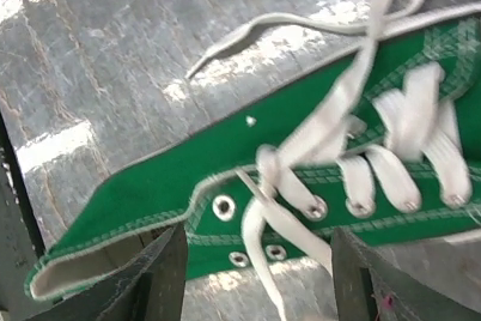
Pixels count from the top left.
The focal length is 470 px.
(1) Is the statement 'the green canvas sneaker is to the left of the gripper, as the camera sees it' false or true?
Solution: false
(2) If this photo were flipped horizontally, which side would the green canvas sneaker be on, left or right?
Solution: left
